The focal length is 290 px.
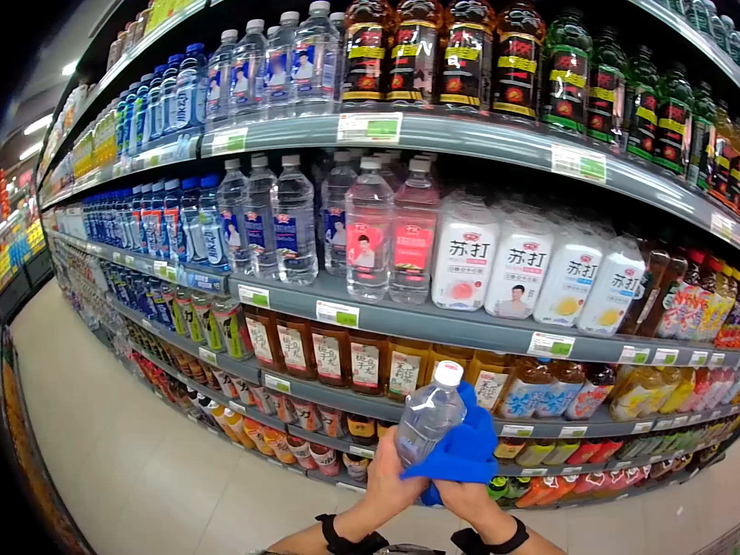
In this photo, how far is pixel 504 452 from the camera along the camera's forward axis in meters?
0.628

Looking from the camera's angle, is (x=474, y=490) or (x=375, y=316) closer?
(x=474, y=490)

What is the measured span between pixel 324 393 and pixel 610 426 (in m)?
0.786

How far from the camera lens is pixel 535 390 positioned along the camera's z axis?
49.0cm

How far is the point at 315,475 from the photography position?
998mm

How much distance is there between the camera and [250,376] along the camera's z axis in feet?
2.383

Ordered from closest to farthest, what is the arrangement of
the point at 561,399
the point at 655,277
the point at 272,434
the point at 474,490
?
the point at 474,490 < the point at 655,277 < the point at 561,399 < the point at 272,434

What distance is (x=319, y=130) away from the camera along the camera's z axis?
33.8 cm

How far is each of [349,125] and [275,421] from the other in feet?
3.114

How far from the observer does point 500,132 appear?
288 millimetres

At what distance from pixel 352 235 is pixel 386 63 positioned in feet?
0.863

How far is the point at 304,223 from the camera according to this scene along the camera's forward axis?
0.478 m

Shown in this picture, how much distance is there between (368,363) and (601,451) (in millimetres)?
844

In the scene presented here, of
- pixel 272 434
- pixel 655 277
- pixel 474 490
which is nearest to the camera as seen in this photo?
pixel 474 490

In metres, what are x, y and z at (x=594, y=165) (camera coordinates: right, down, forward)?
(0.272, -0.145, 0.250)

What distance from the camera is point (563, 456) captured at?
0.595 metres

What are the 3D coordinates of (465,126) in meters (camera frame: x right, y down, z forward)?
(0.110, -0.187, 0.299)

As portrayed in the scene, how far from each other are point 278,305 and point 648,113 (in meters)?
0.716

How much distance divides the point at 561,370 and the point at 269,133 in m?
0.692

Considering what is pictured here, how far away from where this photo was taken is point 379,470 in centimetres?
30.7

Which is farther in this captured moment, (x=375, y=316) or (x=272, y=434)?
(x=272, y=434)

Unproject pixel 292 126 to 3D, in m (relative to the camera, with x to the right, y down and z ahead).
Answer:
(-0.113, -0.209, 0.347)

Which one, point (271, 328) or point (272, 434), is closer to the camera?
point (271, 328)
